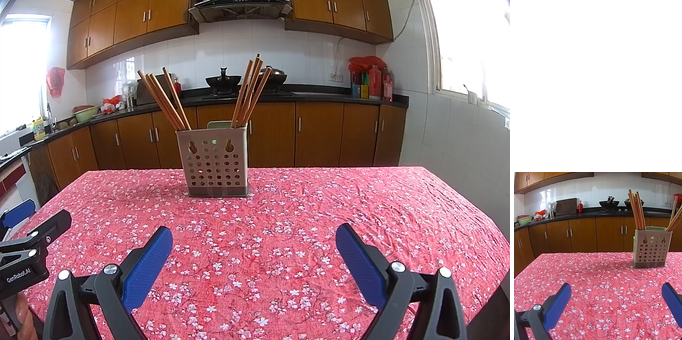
Q: how about the surface at [558, 303], is it farther than 70 millimeters from the camera
A. Yes
B. No
A: A
Q: Who's farther from the camera here, the surface at [636, 281] or the desk at pixel [610, 308]?
A. the desk at pixel [610, 308]
B. the surface at [636, 281]
A: B
Q: Please tell me the depth of the surface at [581, 235] as seen from the camera.
A. 3231 millimeters
B. 713 millimeters
C. 1517 millimeters
D. 6879 millimeters
A: C
Q: is the surface at [622, 226] nearer to camera compared to the surface at [664, 302]
A. Yes
B. No
A: B
Q: What's the distance to the surface at [679, 186] from the camera position?
A. 1452 millimeters
B. 4413 millimeters
C. 2103 millimeters
D. 3046 millimeters
A: A
